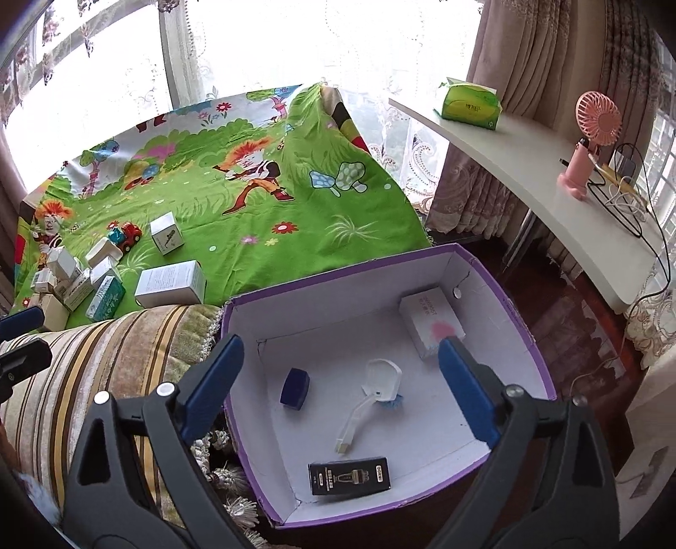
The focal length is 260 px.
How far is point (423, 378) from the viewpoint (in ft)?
1.03

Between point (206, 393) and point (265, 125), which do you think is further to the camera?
point (265, 125)

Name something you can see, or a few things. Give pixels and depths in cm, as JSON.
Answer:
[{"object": "blue case", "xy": [295, 387], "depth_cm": 28.5}, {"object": "brush", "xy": [372, 393], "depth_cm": 29.4}, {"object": "white carton", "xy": [427, 319], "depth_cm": 33.7}, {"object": "black carton", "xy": [350, 476], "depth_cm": 20.3}]

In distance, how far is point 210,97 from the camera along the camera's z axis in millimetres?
575

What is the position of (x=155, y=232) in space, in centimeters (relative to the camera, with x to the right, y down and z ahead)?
(-26.4, -4.3, 29.9)

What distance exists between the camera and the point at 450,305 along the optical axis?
0.35m

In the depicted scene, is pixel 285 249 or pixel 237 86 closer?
pixel 285 249

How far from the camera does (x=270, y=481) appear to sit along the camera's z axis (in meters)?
0.17

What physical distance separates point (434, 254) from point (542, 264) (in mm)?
1365

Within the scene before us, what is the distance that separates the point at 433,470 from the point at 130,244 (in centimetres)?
55.1

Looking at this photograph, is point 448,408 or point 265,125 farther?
point 265,125

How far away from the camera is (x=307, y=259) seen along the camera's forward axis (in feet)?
1.03

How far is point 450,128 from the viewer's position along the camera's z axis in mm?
416

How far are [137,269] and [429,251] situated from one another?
42.1 centimetres

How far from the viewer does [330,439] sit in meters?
0.26

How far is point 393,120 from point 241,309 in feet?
2.23

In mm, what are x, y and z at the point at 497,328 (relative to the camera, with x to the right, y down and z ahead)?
(196, 83, 278)

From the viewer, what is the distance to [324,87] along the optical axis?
1.464 ft
